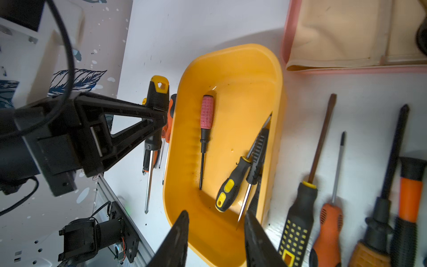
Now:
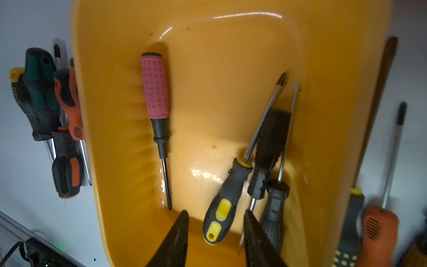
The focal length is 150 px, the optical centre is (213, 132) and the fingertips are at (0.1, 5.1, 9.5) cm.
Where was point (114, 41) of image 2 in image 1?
[193, 89]
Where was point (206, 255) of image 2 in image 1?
[213, 223]
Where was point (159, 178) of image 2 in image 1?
[198, 166]
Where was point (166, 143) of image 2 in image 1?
[206, 143]
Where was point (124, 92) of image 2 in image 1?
[191, 112]
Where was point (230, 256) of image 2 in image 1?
[231, 229]
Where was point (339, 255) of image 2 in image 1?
[294, 227]
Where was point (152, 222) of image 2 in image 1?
[188, 194]
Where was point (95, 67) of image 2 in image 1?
[183, 99]
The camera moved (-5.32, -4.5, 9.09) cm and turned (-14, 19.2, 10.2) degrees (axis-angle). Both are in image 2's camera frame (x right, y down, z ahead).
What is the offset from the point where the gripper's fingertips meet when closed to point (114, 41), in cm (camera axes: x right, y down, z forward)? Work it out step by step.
Same point in image 1: (193, 89)
Lens distortion: small
Without the rotation = (193, 89) rotated by (14, -19.2, -10.2) degrees = (118, 47)
Disparity in y = 47 - 41 = 6 px, too small to triangulate
Depth by eye ≈ 10.9 cm
Right of the camera ≈ -7.2 cm
Down from the camera ≈ -6.2 cm
From the fingertips = (right, down, depth) - fingertips = (-7.2, -6.2, 10.9) - (0.1, 5.1, 9.5) = (-7.3, -11.3, 1.4) cm
Is that point where the fingertips would close? no
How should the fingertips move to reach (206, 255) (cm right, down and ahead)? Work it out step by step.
Same point in image 1: (213, 223)
Lens distortion: small
Without the rotation = (213, 223) rotated by (14, -19.2, -10.2) degrees = (176, 184)
Disparity in y = 184 - 255 = -71 px
Pixels from centre = 184 - 132 = 52 px
Depth = (focal length * move down - pixels from centre * move ahead) / disparity = (150 * (-4.5) - 52 * 9.09) / (-71) = (-675 - 472.68) / (-71) = -1147.68 / (-71) = 16.2 cm
Right of the camera ≈ -0.8 cm
Down from the camera ≈ 12.4 cm
From the fingertips = (right, down, depth) - fingertips = (-0.8, 12.4, 16.2) - (0.1, 5.1, 9.5) = (-0.9, 7.3, 6.7) cm
Is that point where the fingertips would close? no
